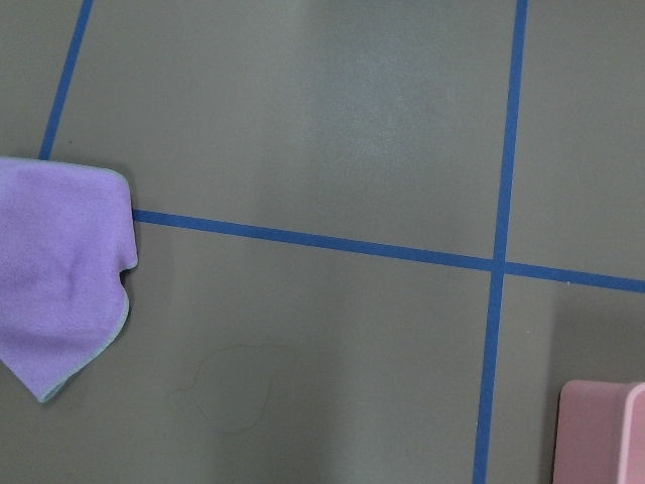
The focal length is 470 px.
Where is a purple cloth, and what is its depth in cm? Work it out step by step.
Location: (66, 214)
Edge pixels: (68, 164), (68, 376)
Span in pixels = 376 - 164 = 212 px
Real span ≈ 16.8 cm
Depth = focal length × real span / span in pixels = 470 × 16.8 / 212 = 37.2 cm
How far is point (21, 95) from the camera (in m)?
0.421
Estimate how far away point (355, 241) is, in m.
0.388
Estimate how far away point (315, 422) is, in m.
0.365
